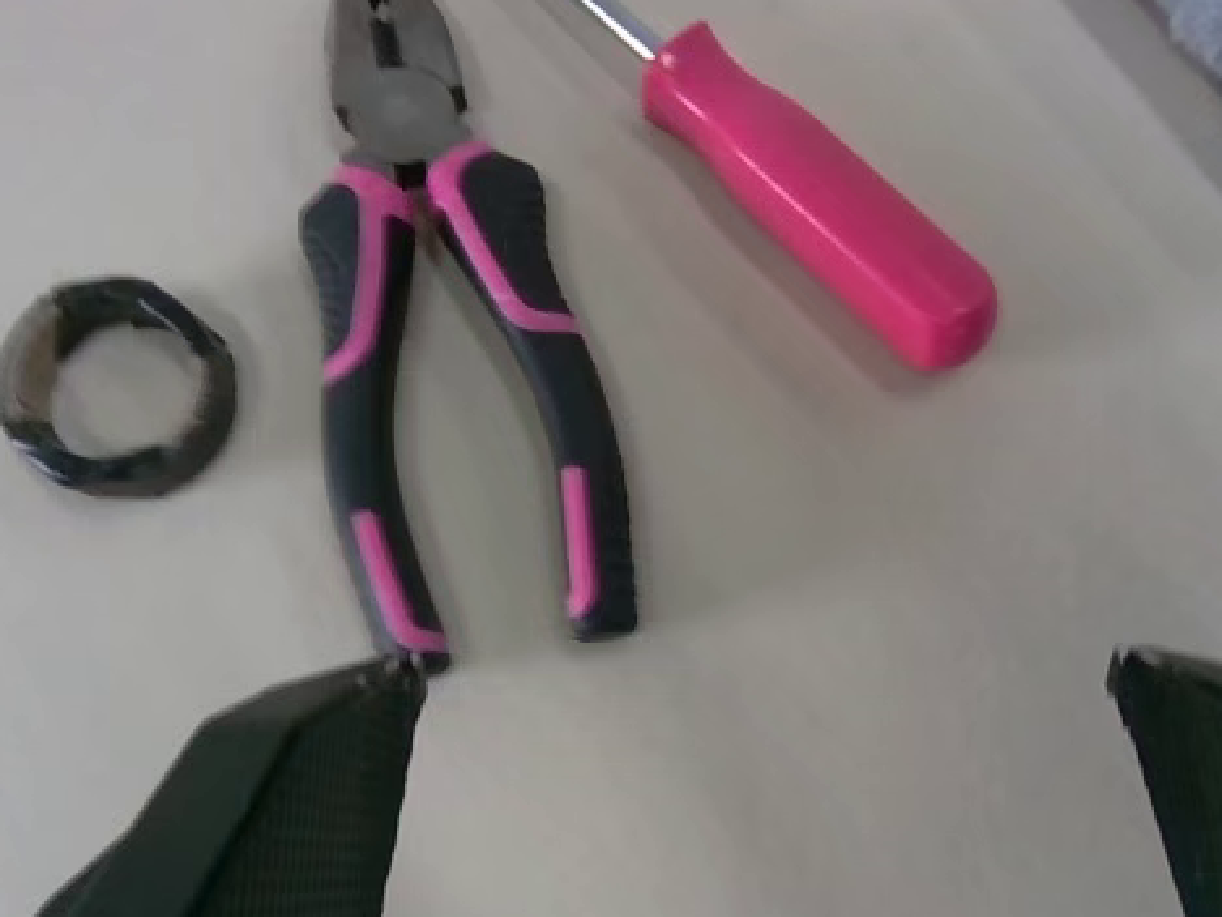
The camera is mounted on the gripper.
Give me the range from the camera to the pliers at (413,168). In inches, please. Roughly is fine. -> About 8 inches from the camera.
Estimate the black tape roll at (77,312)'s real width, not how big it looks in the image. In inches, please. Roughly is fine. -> Best guess: 2 inches.
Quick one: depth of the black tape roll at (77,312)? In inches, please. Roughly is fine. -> Around 8 inches.
